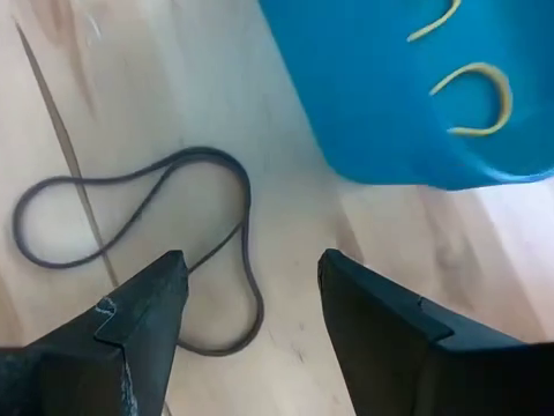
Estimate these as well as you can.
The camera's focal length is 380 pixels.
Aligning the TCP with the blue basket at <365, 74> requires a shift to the right.
